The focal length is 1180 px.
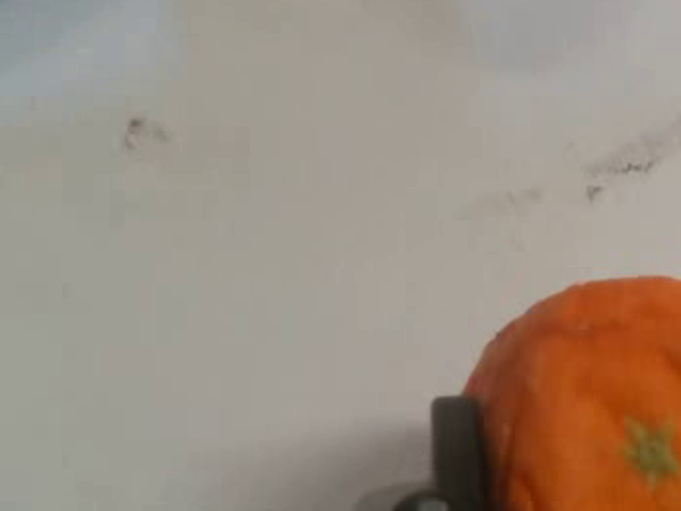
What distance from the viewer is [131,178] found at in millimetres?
295

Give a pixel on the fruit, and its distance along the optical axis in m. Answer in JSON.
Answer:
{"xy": [639, 457], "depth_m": 0.148}

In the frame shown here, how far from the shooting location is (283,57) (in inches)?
12.05

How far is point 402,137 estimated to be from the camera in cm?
30.1

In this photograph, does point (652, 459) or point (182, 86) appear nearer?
point (652, 459)

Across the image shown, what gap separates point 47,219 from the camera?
0.956ft

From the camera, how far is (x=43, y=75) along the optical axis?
0.303 meters

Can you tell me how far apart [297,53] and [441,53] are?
0.124 feet

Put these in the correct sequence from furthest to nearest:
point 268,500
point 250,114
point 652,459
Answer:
point 250,114, point 268,500, point 652,459

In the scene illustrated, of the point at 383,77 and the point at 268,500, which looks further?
the point at 383,77

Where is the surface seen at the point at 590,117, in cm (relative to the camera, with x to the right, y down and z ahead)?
(6.5, -3.6, 30.5)

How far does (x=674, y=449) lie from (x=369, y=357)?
140 mm

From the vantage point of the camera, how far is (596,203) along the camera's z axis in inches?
11.73

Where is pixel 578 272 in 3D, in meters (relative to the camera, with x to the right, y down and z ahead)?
(0.060, 0.004, 0.293)

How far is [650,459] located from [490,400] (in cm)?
2.5

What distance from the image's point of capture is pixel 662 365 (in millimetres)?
156

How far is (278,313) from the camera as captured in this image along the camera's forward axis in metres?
0.287

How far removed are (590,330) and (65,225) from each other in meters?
0.166
